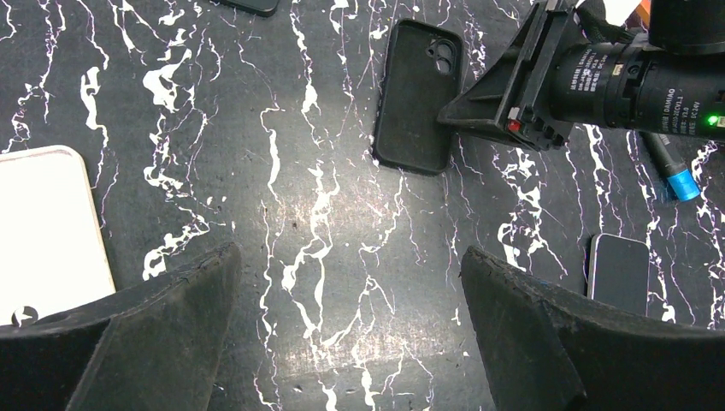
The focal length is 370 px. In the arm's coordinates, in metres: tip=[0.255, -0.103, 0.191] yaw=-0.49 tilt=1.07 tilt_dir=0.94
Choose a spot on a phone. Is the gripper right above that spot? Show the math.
Phone: pixel (421, 85)
Spot straight below the gripper: (299, 263)
Offset right in the picture ≈ 0.113 m
Offset up in the picture ≈ 0.176 m
Picture right, in the arm's axes = (cos(yaw), sin(yaw)) = (cos(-0.49), sin(-0.49)) = (0.882, -0.471)
Picture up, in the arm's axes = (-sin(yaw), cos(yaw)) = (0.471, 0.882)
Move = offset right * picture right + offset up * picture up = 0.113 * (0.882, -0.471) + 0.176 * (0.471, 0.882) = (0.183, 0.102) m
Goal = tip + move = (0.255, -0.103) + (0.183, 0.102) = (0.438, -0.001) m
Distance to move = sqrt(0.183^2 + 0.102^2) = 0.210 m
Lined up (within 0.02 m)? 0.210 >= 0.02, so no
